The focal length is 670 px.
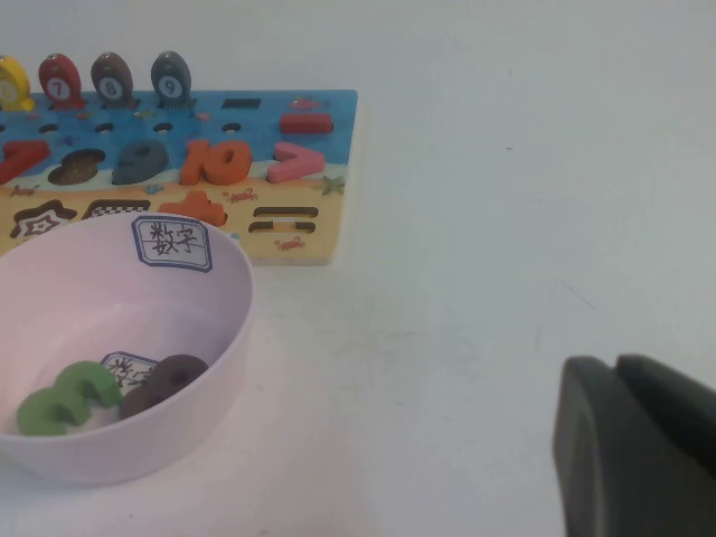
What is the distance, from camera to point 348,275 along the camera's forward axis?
33.0cm

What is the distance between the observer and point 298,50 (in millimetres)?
527

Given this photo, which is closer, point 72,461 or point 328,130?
point 72,461

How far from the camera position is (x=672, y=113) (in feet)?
1.380

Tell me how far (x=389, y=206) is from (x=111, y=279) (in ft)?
0.489

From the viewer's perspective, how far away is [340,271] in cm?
33.3

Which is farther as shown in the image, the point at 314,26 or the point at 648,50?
the point at 314,26

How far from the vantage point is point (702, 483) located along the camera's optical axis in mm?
75

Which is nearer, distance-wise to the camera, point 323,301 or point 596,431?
point 596,431

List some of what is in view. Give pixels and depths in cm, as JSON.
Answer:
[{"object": "pink bowl", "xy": [67, 291], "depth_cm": 30.4}]

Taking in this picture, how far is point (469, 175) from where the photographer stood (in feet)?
1.271

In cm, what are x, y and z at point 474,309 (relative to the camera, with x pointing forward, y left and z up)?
(30.7, -5.7, -1.5)

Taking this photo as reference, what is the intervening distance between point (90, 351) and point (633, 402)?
0.256m

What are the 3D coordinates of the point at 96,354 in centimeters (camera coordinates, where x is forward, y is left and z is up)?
(29.9, 11.1, -3.4)

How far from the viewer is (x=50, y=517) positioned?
0.803 ft

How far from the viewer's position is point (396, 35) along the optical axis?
1.761ft

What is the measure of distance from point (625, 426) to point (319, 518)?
6.62 inches

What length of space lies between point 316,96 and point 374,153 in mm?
80
